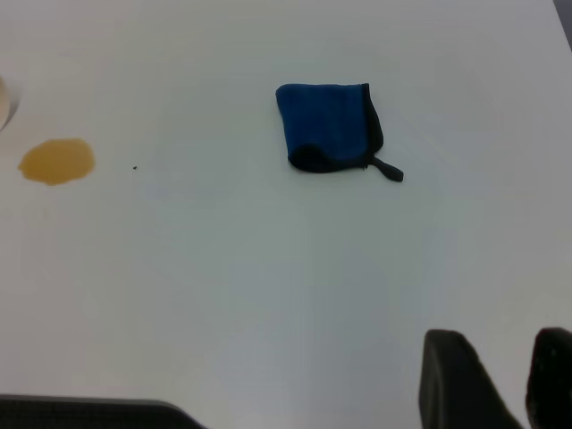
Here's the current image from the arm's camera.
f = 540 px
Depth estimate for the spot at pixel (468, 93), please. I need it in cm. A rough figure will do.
Approximately 65 cm.
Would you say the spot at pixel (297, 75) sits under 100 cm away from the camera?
Yes.
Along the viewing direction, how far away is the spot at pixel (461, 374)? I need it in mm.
Approximately 101 mm.
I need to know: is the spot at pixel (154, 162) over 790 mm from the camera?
No.
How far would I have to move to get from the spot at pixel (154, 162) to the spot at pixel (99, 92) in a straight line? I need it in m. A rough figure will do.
Approximately 0.13 m.
